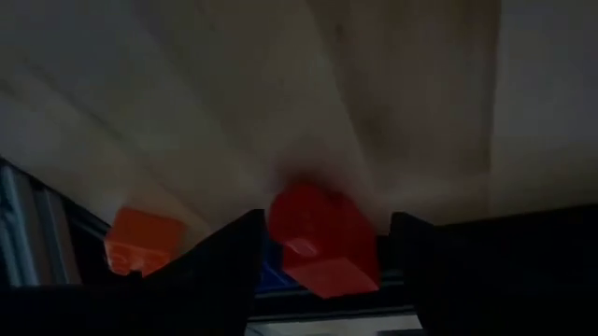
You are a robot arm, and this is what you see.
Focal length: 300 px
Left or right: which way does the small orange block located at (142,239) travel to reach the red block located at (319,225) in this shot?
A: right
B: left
A
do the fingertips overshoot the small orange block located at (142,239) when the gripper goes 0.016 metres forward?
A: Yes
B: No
B
